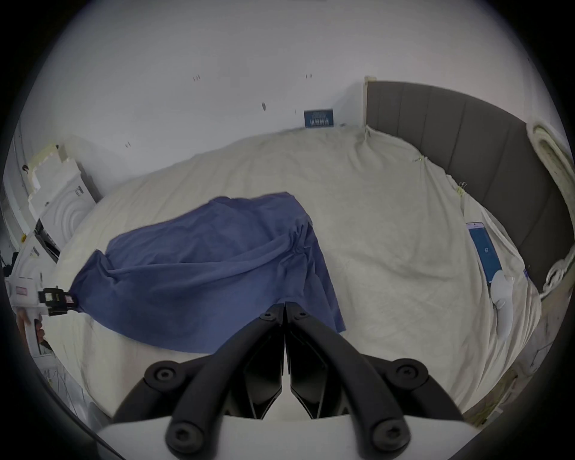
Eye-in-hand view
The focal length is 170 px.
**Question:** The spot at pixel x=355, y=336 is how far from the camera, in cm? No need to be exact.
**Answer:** Approximately 18 centimeters.

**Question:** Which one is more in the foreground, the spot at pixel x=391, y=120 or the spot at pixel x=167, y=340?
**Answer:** The spot at pixel x=167, y=340 is closer to the camera.

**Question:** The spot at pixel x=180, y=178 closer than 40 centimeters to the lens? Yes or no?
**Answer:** No

